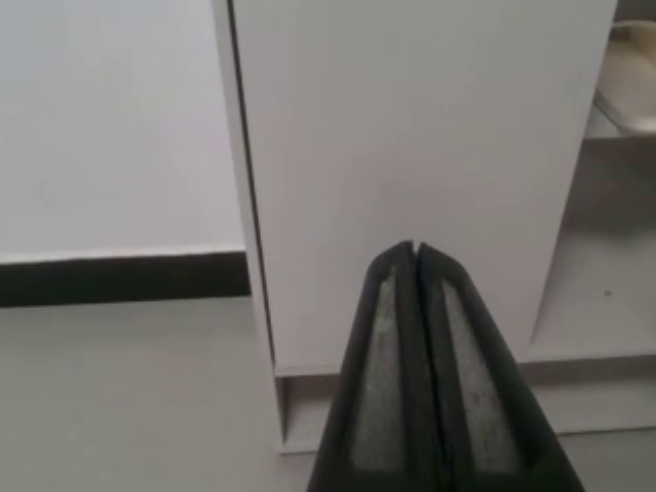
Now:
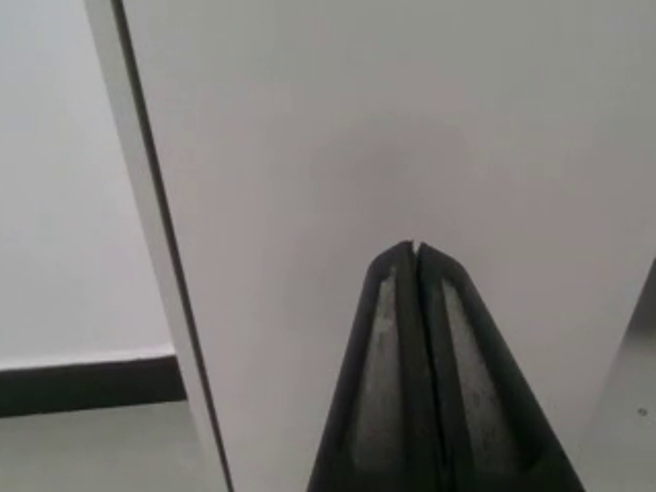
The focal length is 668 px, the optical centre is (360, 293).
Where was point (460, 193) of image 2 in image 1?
[446, 41]
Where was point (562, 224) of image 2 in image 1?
[520, 72]
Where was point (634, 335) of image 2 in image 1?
[606, 236]
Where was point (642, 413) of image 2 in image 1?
[607, 292]
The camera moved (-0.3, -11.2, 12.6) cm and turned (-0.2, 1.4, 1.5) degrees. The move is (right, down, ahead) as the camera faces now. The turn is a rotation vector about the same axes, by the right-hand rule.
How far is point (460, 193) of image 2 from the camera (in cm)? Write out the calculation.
Match in image 1: (446, 41)
Lens distortion: small
With the camera's turn undone = (446, 41) rotated by (0.2, -1.4, -1.5) degrees = (423, 37)
Parallax in y = 37 − 193 = -156 px
Pixels from centre = 37 − 293 = -256 px
Depth = (focal length × move down − pixels from centre × move ahead) / parallax = (668 × (-11.2) − (-256) × 12.6) / (-156) = (-7481.6 − (-3225.6)) / (-156) = -4256 / (-156) = 27.3 cm
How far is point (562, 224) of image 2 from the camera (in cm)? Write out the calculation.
Match in image 1: (520, 72)
Lens distortion: small
With the camera's turn undone = (520, 72) rotated by (0.2, -1.4, -1.5) degrees = (497, 67)
Parallax in y = 67 − 224 = -157 px
Pixels from centre = 67 − 293 = -226 px
Depth = (focal length × move down − pixels from centre × move ahead) / parallax = (668 × (-11.2) − (-226) × 12.6) / (-157) = (-7481.6 − (-2847.6)) / (-157) = -4634 / (-157) = 29.5 cm
